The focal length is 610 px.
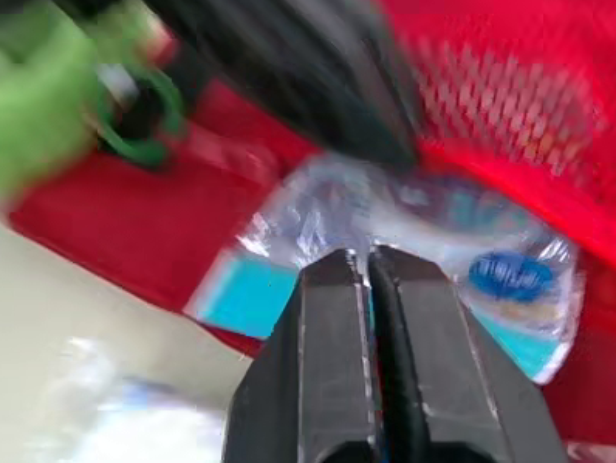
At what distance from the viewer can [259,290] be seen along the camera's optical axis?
0.145 m

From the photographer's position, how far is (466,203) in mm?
145

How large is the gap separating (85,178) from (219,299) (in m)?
0.059

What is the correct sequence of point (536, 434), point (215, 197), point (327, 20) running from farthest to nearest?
point (215, 197) > point (327, 20) > point (536, 434)

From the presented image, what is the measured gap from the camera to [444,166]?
146 millimetres

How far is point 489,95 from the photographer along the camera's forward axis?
0.499 feet

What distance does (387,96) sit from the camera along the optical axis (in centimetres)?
13.5

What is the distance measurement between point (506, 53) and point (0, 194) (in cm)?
14.5

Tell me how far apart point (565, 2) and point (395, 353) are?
0.132 metres

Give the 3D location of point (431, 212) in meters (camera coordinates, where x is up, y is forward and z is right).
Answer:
(0.005, 0.144, 0.029)

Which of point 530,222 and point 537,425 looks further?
point 530,222

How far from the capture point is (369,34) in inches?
5.13

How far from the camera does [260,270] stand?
14.7 cm

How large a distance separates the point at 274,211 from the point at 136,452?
6.5cm

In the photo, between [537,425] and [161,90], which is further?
[161,90]

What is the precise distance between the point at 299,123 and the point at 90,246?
68mm

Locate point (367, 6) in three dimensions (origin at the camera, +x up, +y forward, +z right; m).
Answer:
(0.049, 0.134, 0.013)

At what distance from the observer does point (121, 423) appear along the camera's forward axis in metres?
0.137

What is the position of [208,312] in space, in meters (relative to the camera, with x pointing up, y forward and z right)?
(-0.019, 0.147, -0.025)

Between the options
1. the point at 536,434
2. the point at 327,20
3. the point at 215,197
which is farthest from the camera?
the point at 215,197

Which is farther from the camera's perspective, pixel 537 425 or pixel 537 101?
pixel 537 101

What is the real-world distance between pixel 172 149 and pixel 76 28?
0.131 feet

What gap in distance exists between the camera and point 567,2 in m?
0.161
